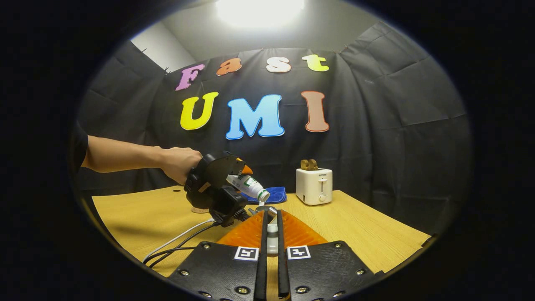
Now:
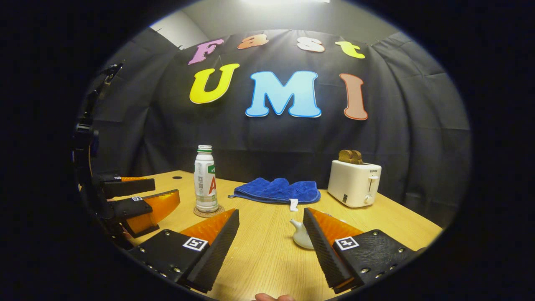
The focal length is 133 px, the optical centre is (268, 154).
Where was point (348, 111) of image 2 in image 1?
[309, 126]
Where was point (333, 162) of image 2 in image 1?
[297, 170]
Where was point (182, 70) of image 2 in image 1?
[171, 96]
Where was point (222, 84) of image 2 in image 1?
[206, 112]
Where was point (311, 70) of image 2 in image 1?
[276, 93]
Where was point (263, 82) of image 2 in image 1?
[237, 109]
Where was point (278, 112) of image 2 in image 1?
[250, 134]
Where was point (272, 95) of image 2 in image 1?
[245, 120]
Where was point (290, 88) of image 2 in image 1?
[259, 112]
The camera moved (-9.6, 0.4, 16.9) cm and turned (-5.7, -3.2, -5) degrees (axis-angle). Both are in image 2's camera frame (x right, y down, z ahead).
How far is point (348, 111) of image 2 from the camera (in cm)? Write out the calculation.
Match in image 1: (309, 126)
Lens distortion: too large to triangulate
Depth by eye ≈ 56.0 cm
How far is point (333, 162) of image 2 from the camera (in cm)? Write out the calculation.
Match in image 1: (297, 170)
Lens distortion: too large to triangulate
Depth by eye ≈ 52.4 cm
